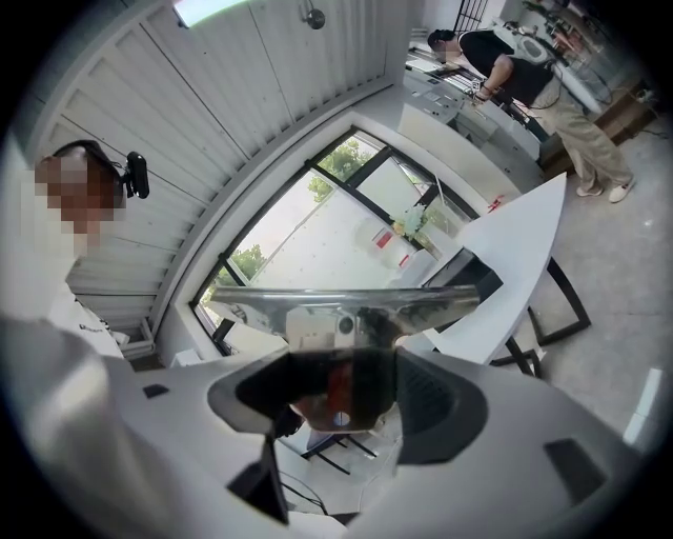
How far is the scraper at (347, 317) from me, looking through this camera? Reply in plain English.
It's about 102 mm away.

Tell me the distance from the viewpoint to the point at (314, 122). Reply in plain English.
1574 mm or so.

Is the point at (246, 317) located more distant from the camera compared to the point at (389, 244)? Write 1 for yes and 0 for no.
0

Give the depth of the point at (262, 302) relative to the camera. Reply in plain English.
Roughly 100 mm from the viewpoint.

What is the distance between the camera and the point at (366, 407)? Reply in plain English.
The depth is 80 mm.

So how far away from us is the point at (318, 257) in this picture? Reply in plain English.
That's 1787 mm.

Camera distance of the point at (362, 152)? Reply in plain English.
The camera is 1998 mm from the point at (362, 152).

